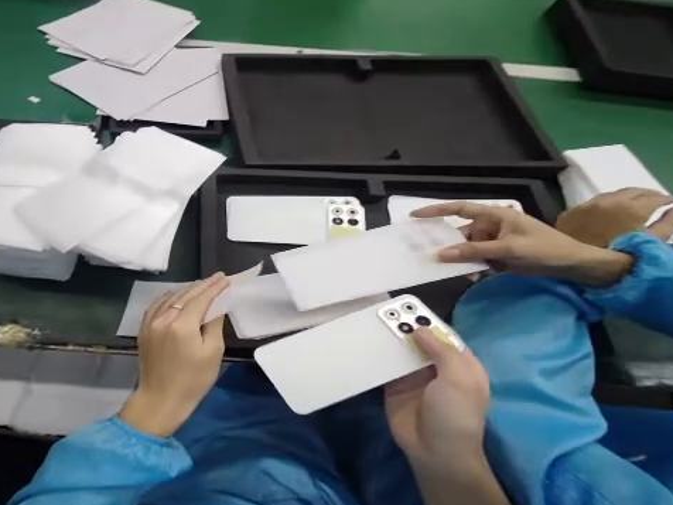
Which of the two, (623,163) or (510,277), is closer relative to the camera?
(510,277)

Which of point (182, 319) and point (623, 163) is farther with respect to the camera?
point (623, 163)

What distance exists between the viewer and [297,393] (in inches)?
13.91

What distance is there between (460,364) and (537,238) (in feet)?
0.56

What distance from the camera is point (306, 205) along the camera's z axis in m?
0.57

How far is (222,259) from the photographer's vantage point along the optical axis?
49.4 cm

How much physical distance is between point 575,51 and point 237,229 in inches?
30.54

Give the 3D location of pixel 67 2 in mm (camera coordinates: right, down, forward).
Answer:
(-433, -559, 677)

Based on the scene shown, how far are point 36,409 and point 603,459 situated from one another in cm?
62.9

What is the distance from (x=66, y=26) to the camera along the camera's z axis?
632 mm

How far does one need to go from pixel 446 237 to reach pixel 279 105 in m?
0.35

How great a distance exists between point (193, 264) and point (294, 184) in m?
0.19

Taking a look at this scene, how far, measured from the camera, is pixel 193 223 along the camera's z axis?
1.661ft

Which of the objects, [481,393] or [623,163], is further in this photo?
[623,163]

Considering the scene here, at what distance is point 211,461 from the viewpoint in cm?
52.1

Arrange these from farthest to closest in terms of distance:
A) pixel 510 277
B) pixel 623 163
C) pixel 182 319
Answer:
pixel 623 163, pixel 510 277, pixel 182 319

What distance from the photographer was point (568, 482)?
0.40 m

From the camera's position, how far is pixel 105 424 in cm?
32.6

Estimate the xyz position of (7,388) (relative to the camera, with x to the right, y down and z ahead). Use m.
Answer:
(-0.471, 0.269, 0.532)

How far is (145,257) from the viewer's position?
1.183ft

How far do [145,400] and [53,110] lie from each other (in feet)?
1.73

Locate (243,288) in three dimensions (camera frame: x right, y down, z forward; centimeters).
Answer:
(-10.1, 5.3, 49.6)

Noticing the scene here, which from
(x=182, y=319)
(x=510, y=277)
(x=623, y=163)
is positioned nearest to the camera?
(x=182, y=319)
